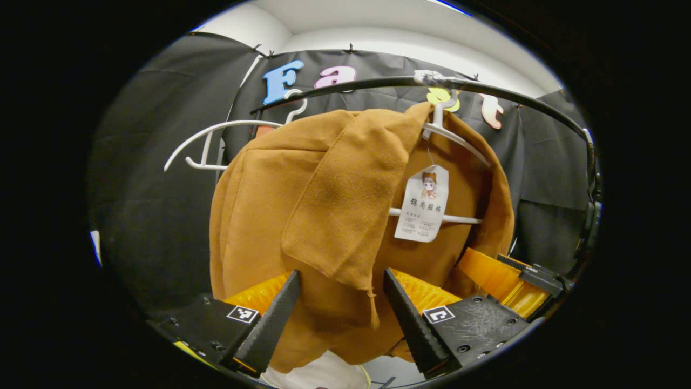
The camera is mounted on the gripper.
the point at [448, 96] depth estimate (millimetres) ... 565
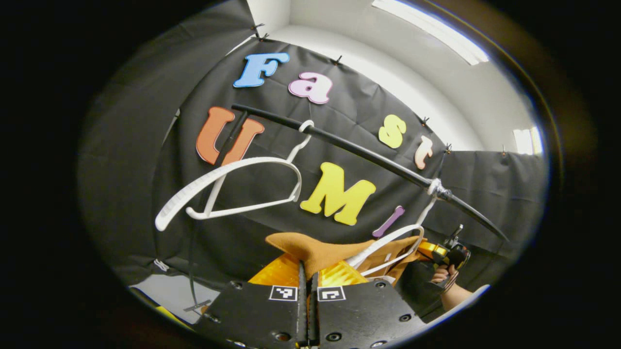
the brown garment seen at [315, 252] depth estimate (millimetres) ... 111
